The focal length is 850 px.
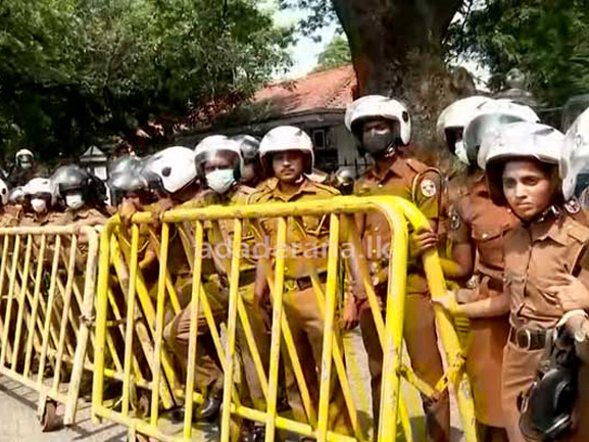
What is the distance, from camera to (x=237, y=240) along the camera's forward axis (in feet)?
12.9

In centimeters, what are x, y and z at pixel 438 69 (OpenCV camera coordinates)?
(170, -179, 999)

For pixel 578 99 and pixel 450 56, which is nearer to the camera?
pixel 578 99

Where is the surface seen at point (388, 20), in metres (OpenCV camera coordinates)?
(1.13, -2.41, 10.18)

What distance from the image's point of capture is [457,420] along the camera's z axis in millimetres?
5140

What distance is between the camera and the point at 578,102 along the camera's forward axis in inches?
366

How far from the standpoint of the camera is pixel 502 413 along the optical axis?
3313mm

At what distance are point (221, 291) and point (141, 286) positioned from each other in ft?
2.06

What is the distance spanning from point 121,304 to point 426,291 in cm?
262

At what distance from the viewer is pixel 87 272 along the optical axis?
205 inches

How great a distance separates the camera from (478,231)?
3491 mm

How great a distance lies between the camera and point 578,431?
2567mm

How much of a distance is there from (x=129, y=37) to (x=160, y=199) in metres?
17.5

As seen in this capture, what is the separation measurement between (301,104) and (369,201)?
72.0ft

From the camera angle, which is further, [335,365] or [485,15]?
[485,15]

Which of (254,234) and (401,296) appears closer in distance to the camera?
(401,296)

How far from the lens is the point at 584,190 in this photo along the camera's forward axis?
293 centimetres

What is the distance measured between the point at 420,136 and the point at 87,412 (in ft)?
16.6

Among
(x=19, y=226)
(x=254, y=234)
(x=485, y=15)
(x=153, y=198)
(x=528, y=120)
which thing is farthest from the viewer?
(x=485, y=15)

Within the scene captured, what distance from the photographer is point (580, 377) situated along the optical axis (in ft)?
8.26

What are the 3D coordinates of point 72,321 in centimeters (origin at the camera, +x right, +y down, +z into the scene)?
(-167, 75, 639)

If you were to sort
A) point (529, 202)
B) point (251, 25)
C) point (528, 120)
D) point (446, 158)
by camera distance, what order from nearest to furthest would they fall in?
point (529, 202) → point (528, 120) → point (446, 158) → point (251, 25)

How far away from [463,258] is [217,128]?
1929 cm
